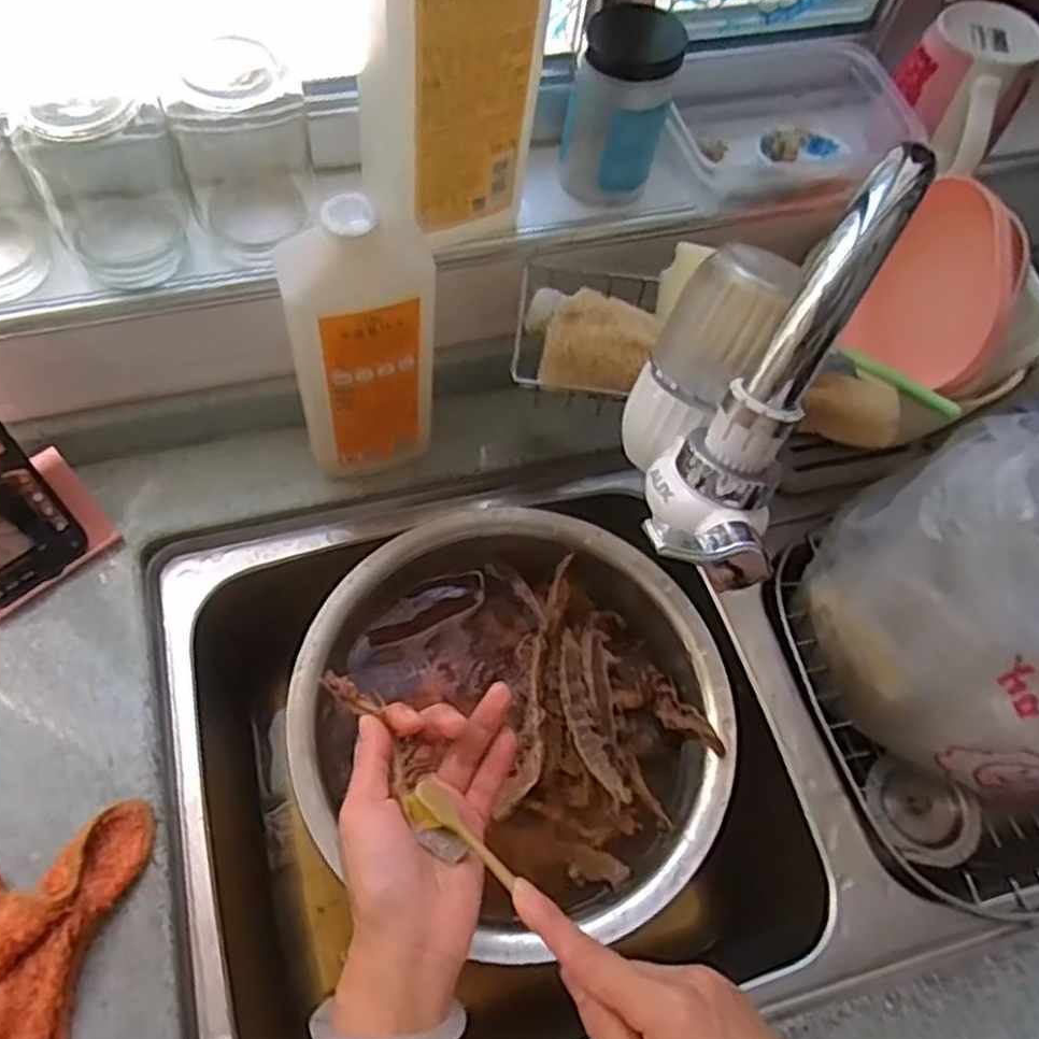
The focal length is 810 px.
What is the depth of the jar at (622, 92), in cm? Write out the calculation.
Edges: (646, 4), (594, 204)
True size ≈ 14.0 cm
Size in pixels = sqrt((646 - 594)^2 + (204 - 4)^2) = 207 px
Distance = focal length * true size / size in pixels = 810 * 14.0 / 207 = 54.8 cm
